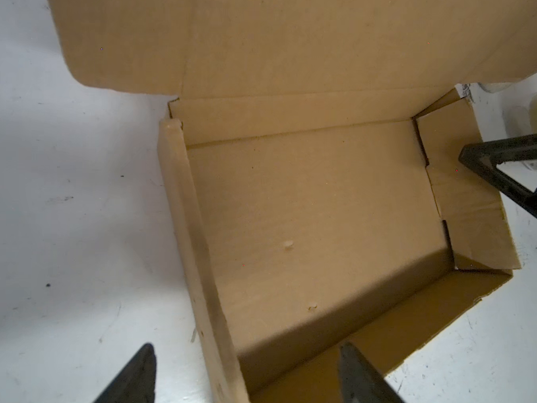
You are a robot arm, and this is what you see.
Operator: Test item: indicate whether the box at [341, 234] is located left or right of the gripper.
Robot: In this image, the box at [341, 234] sits on the gripper's right.
Operator: What distance along the pointing axis separates the jaws from the box at [341, 234]?
Robot: In the gripper's forward direction, the gap from the tips to the box at [341, 234] measures 12.8 cm.
